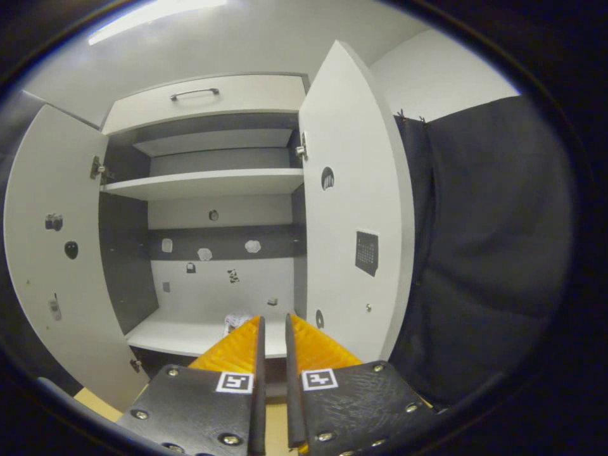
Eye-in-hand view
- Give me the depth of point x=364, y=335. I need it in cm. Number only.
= 17.1
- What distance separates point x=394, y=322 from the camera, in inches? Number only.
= 5.5
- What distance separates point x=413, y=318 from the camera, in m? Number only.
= 0.886
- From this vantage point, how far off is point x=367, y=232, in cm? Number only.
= 18.2
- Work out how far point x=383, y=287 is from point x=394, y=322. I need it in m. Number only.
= 0.035
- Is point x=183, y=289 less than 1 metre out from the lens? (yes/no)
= yes
